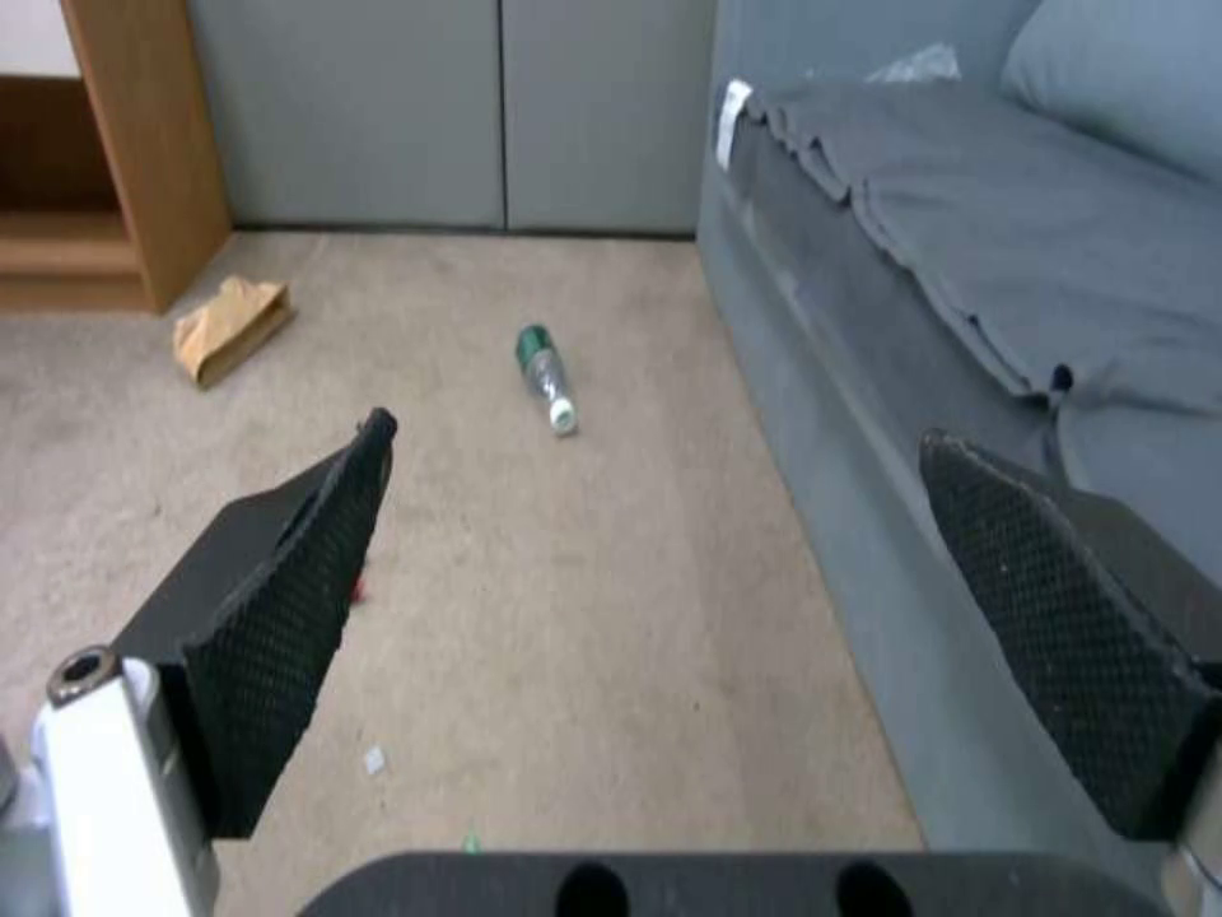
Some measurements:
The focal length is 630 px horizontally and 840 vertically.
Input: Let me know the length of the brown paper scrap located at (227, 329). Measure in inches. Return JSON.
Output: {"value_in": 6.6}
